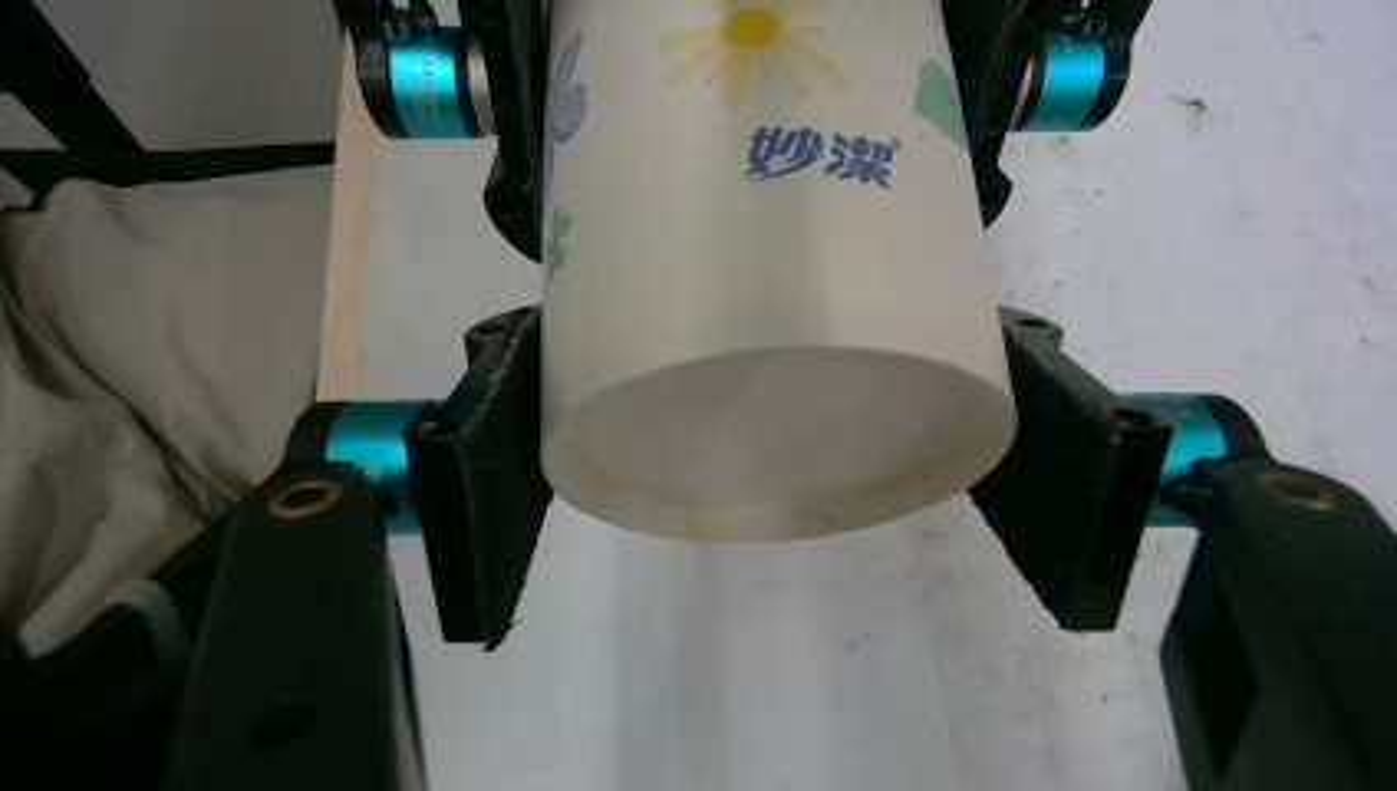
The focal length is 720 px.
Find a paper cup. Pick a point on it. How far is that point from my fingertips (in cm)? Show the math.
Where the fingertips would meet: pixel (754, 436), depth ~ 11.2 cm
Paper cup: pixel (779, 403), depth ~ 7.2 cm
Forward = object depth - fingertip depth = 7.2 - 11.2 = -4.0 cm
Right of the fingertips ~ -0.1 cm
Down from the fingertips ~ -0.6 cm
Straight-line distance = sqrt(forward**2 + right**2 + down**2) = sqrt((-4.0)**2 + (-0.1)**2 + (-0.6)**2) = 4.0 cm
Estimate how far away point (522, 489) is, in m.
0.088
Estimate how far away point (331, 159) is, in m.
0.405
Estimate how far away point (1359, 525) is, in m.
0.063
